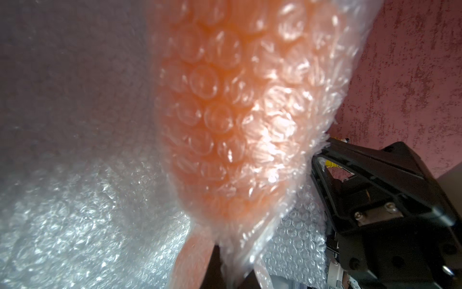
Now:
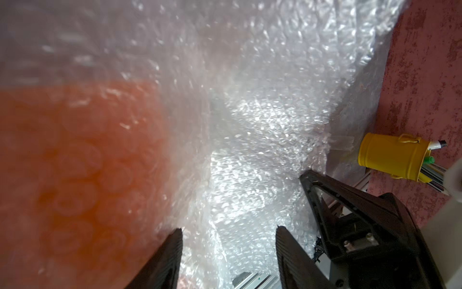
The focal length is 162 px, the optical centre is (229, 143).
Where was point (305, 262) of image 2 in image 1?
on the gripper
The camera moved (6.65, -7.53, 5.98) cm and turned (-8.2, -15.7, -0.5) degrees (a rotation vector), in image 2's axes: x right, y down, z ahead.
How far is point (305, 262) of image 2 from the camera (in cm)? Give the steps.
Match in image 1: it moves with the camera, so can't triangulate
Depth ≈ 6.7 cm
